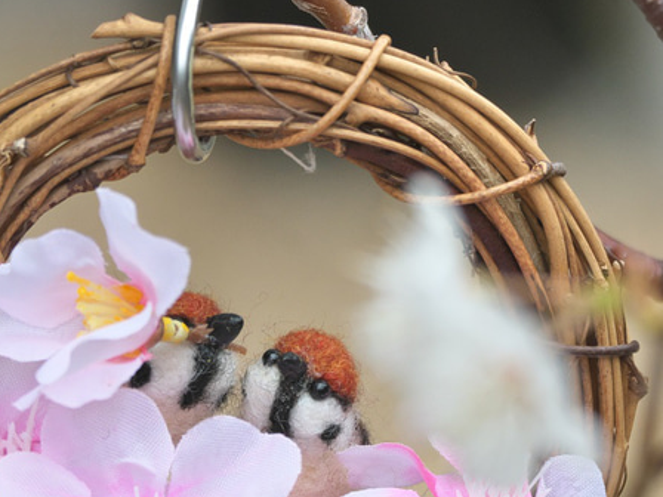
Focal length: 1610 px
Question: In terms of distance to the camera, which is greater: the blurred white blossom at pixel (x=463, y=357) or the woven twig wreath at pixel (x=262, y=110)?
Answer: It would be the woven twig wreath.

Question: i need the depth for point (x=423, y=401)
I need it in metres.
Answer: Around 0.173 metres.

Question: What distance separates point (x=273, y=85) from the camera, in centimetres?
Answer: Roughly 25.1 centimetres from the viewpoint.

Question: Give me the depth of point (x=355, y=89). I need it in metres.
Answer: Roughly 0.249 metres.

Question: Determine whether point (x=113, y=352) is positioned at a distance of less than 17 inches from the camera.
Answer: yes

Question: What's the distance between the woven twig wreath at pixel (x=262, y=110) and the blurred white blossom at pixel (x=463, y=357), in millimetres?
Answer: Approximately 94 millimetres.

